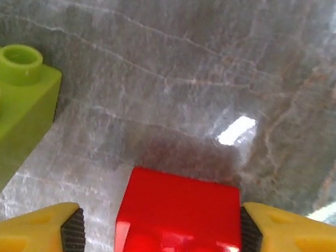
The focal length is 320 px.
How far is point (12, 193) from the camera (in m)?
0.112
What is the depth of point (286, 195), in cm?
8.9
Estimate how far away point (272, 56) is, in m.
0.069
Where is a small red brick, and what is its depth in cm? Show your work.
Position in the image: (180, 222)
Edges: (116, 230), (240, 238)
Apparent size = √((240 − 116)² + (238 − 230)²) = 124 px
True size ≈ 3.0 cm
Distance from the camera = focal length × true size / apparent size = 320 × 3.0 / 124 = 7.7 cm
